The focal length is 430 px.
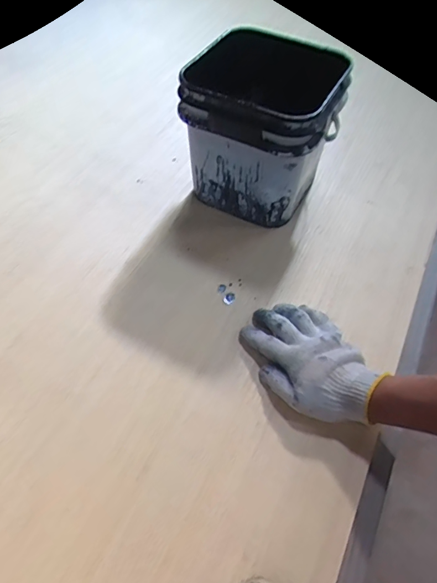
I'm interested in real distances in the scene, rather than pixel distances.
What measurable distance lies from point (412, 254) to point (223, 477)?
1.394 feet

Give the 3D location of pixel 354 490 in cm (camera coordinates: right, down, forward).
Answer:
(14.9, 21.9, 47.2)

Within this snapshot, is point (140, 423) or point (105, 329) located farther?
point (105, 329)

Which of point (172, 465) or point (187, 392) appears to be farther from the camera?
point (187, 392)

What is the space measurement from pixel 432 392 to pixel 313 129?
1.106 ft

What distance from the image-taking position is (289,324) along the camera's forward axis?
0.546 metres

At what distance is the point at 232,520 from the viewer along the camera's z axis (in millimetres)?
449

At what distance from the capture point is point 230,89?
0.585 meters

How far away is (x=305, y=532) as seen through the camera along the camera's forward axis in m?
0.444

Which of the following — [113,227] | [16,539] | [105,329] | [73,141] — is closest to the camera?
[16,539]

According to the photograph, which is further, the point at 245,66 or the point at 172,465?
the point at 245,66

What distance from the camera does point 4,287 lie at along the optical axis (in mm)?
606

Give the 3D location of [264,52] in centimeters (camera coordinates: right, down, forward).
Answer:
(6.1, -31.4, 56.5)

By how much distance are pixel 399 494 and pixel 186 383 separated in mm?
1150

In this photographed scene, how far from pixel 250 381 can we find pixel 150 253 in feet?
0.812

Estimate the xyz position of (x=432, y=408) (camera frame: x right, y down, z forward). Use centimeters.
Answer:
(20.9, 11.4, 42.0)

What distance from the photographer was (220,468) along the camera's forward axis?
0.478m

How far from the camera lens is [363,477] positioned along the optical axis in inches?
18.93

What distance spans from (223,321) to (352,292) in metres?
0.199

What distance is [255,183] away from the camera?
630 millimetres

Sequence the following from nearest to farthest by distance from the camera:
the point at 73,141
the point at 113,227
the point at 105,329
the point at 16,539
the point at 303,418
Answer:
the point at 16,539 < the point at 303,418 < the point at 105,329 < the point at 113,227 < the point at 73,141

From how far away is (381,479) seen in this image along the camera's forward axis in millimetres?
478

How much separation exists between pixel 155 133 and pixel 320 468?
64.3 centimetres
